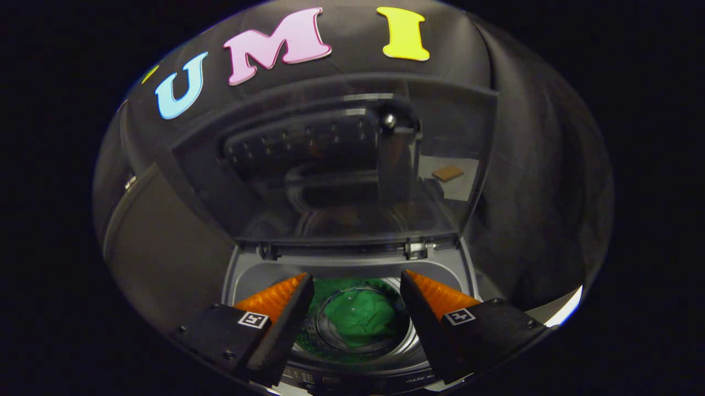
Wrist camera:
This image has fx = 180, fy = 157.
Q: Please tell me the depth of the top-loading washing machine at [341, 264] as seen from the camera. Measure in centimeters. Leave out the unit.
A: 26.2
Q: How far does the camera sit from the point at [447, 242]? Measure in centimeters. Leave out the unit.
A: 27.0
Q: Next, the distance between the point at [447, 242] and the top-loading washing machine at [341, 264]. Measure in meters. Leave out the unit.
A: 0.183
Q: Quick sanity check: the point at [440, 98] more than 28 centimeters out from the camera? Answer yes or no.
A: No.
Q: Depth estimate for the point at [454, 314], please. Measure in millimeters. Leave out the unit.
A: 65
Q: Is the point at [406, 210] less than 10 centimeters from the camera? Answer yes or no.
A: No.
